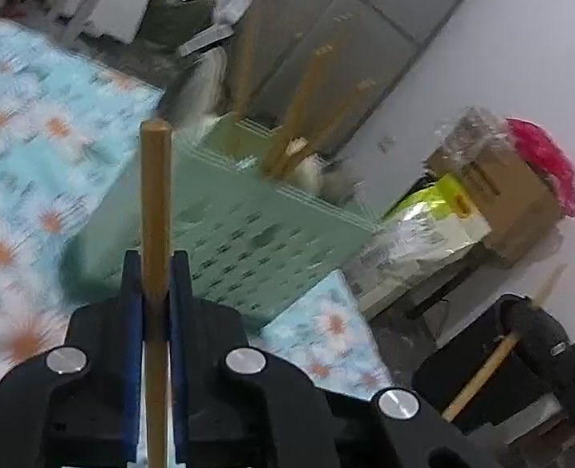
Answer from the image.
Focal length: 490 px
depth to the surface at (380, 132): 8.0 feet
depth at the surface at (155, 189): 0.3 feet
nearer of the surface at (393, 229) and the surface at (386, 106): the surface at (393, 229)
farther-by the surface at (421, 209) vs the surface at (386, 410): 5.1 feet
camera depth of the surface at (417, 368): 5.7 feet
